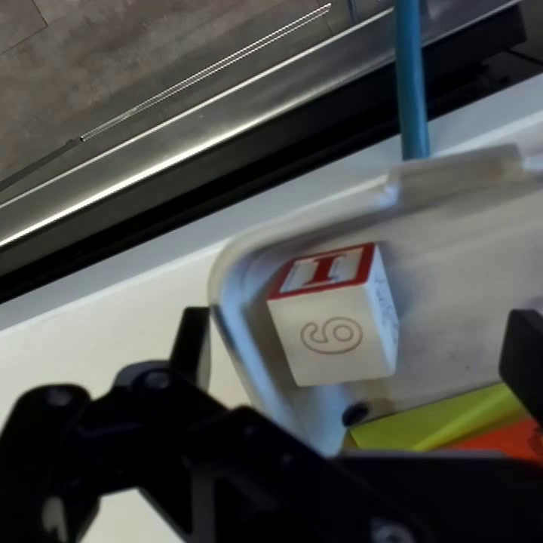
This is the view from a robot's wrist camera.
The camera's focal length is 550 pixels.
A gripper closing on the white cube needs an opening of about 4 centimetres.
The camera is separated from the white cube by 15 centimetres.
